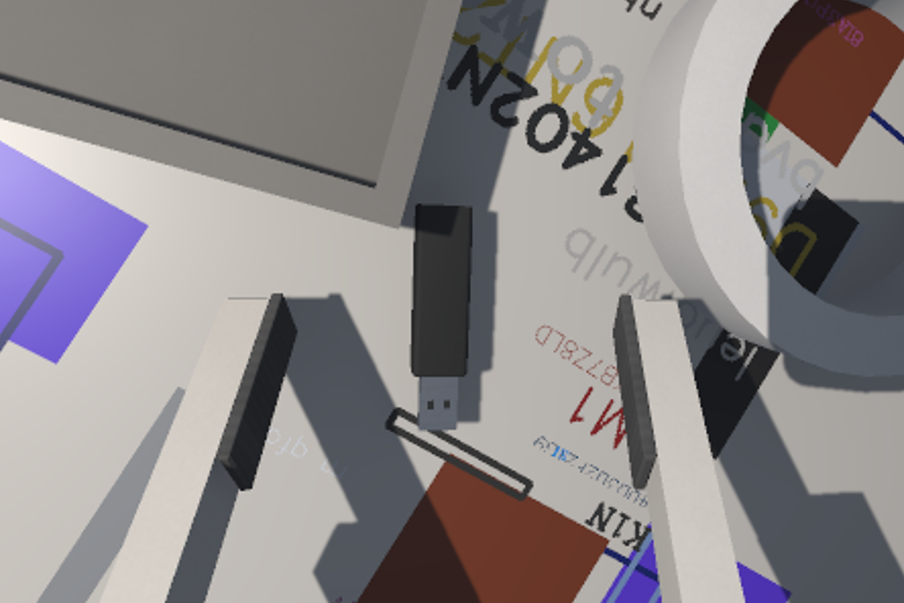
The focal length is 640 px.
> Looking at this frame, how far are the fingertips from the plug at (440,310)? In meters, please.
Estimated at 0.006 metres.
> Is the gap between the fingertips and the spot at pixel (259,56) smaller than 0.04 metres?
No
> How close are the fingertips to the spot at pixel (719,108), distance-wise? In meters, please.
About 0.067 metres from the spot at pixel (719,108).
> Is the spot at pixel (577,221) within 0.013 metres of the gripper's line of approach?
No
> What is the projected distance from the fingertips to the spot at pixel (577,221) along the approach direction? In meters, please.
About 0.029 metres, forward only.
